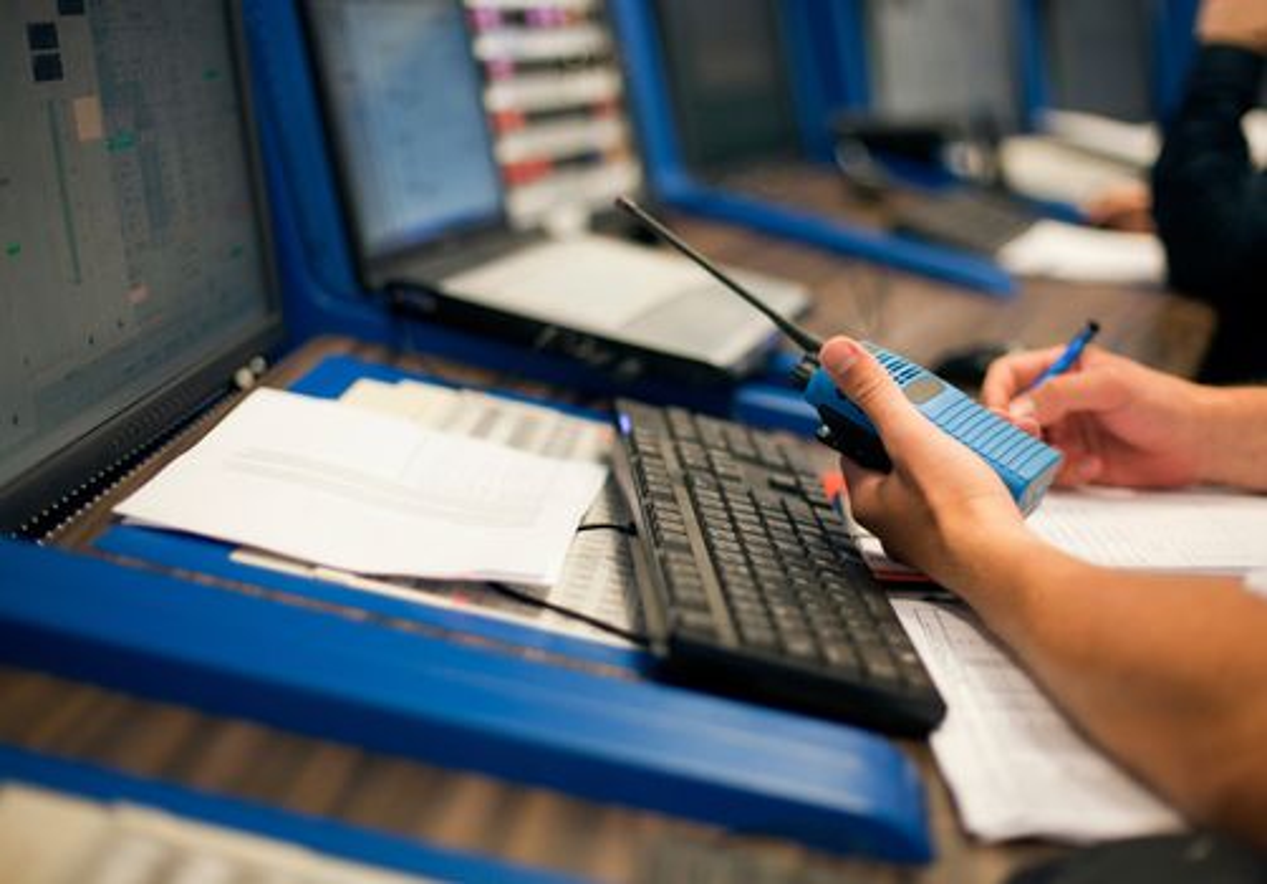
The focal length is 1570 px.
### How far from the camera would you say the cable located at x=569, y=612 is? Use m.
0.891 m.

